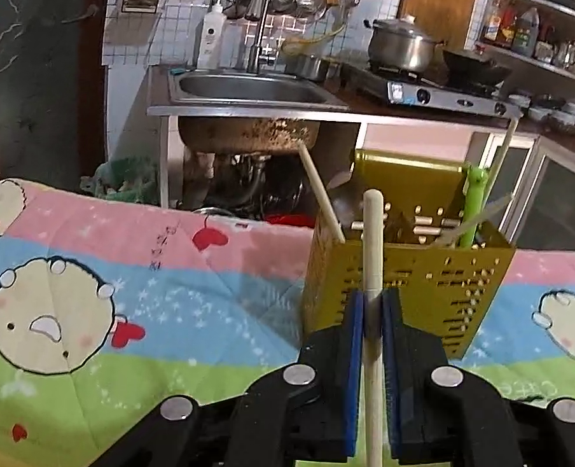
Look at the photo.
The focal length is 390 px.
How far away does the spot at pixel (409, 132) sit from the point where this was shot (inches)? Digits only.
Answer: 49.0
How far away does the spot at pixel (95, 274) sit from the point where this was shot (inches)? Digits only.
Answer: 14.5
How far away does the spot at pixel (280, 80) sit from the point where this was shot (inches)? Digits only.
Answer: 52.6
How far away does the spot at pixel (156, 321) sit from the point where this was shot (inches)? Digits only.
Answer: 13.2
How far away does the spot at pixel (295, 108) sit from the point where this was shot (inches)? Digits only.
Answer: 40.4
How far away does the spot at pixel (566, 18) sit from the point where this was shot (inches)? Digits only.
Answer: 56.3
